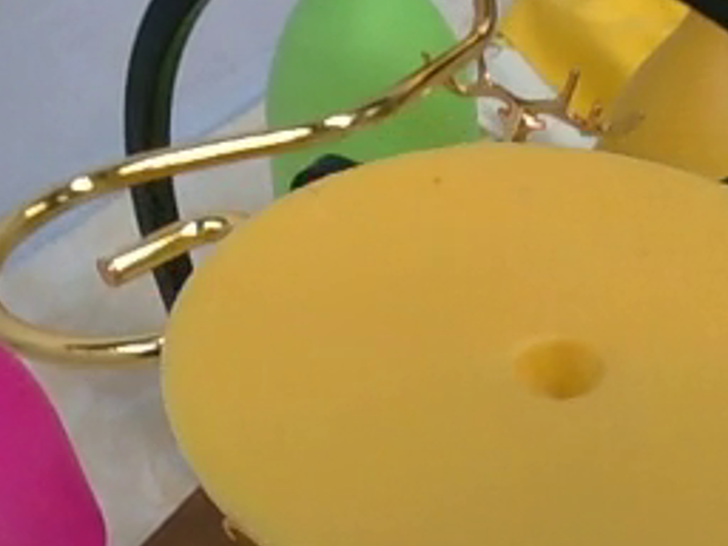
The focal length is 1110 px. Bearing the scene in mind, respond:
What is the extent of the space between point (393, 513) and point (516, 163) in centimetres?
5.8

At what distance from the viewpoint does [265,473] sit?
0.312ft

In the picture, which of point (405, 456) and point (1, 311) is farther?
point (1, 311)

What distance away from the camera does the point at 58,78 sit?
0.589m

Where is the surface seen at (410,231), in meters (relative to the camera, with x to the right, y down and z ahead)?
(0.005, -0.004, 0.125)

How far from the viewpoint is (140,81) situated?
31.9cm

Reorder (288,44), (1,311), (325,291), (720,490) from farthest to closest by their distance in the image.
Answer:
(288,44) > (1,311) > (325,291) > (720,490)

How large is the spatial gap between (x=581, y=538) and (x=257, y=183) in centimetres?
53.6

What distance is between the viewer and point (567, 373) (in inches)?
4.28

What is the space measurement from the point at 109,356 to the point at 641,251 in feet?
0.260

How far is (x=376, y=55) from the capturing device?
38.5 centimetres

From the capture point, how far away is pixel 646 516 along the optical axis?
0.294 ft

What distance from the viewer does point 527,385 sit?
10.4 centimetres

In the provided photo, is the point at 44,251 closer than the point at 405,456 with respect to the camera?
No

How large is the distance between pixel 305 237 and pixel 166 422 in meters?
0.388

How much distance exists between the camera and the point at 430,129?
384mm

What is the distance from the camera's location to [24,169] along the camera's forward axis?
0.592 metres

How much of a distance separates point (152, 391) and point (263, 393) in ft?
1.374

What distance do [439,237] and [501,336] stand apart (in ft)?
0.061

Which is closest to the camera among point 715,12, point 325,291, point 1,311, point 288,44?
point 325,291

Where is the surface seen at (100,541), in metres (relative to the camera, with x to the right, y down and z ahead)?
(-0.075, 0.078, 0.326)

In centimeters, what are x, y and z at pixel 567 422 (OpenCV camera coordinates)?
(1.8, 1.4, 9.9)
